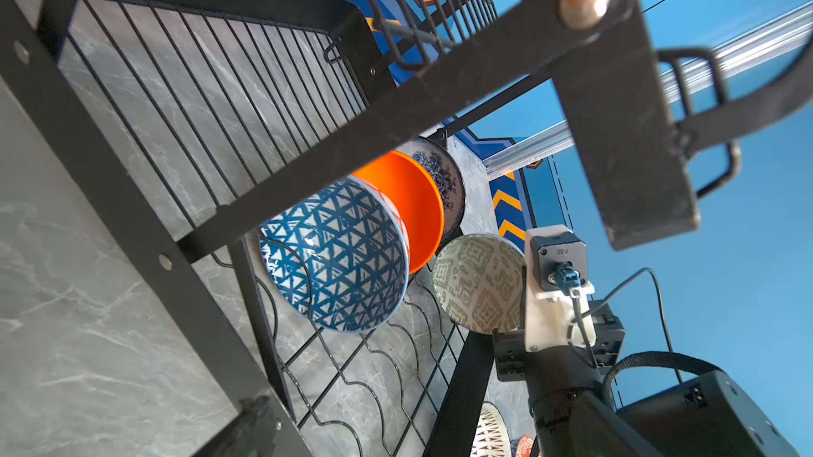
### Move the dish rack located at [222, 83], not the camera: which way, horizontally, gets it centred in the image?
right

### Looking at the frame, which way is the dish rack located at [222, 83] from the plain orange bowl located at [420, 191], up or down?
up

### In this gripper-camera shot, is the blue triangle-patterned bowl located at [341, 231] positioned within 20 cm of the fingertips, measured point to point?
yes

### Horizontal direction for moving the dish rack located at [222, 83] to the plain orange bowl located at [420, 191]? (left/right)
right

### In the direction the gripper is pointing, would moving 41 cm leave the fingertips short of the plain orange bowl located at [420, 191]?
no

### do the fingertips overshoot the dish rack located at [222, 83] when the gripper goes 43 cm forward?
yes

